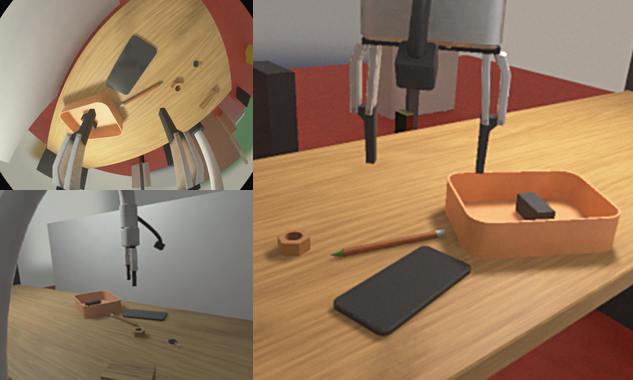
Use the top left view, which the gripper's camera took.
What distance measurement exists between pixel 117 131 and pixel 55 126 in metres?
0.353

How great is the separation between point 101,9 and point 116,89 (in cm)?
75.1

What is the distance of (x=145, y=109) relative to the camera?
29.4cm

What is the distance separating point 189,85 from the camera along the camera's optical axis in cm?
24.7

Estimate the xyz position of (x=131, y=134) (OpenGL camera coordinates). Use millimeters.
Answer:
(21, -165, -364)

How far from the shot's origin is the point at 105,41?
19.2 centimetres

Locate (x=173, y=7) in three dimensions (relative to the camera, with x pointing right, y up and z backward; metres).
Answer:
(0.120, 0.225, -0.135)

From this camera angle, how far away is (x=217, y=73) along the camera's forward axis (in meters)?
0.218

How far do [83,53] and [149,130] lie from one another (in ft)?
1.189

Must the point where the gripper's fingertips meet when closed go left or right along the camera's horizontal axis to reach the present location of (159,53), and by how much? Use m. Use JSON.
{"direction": "right", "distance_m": 0.081}

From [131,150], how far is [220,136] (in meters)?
1.611

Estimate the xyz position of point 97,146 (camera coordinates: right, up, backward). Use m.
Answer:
(-0.157, -0.281, -0.434)

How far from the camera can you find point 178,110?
0.984 feet

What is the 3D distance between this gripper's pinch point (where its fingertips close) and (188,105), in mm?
278

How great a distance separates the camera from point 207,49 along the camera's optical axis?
182mm

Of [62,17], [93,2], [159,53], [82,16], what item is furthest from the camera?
[82,16]

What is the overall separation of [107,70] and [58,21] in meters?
0.442

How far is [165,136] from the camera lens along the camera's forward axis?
0.386 metres

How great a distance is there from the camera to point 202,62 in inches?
8.14

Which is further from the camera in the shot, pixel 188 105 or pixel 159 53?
pixel 188 105

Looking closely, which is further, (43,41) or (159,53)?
(43,41)

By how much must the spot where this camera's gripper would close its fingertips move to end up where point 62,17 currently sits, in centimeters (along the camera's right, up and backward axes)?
(-33.9, 42.9, -13.1)

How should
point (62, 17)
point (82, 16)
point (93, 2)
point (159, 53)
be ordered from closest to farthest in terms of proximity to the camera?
point (159, 53) → point (62, 17) → point (93, 2) → point (82, 16)

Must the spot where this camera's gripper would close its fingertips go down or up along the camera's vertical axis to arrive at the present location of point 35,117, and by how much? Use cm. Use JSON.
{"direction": "down", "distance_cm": 24.5}

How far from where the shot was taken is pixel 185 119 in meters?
0.328

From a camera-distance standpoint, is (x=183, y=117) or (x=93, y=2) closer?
(x=183, y=117)

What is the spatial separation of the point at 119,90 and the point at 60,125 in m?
0.366
